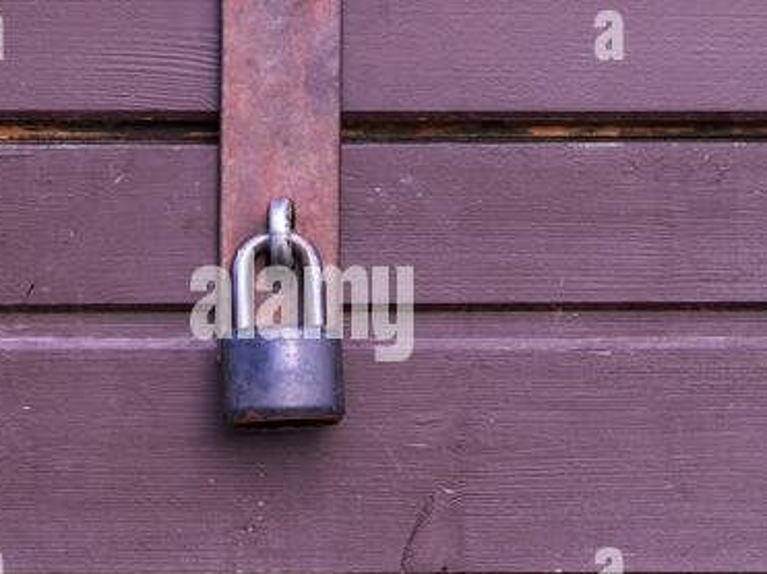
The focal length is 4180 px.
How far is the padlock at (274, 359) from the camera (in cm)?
177.4
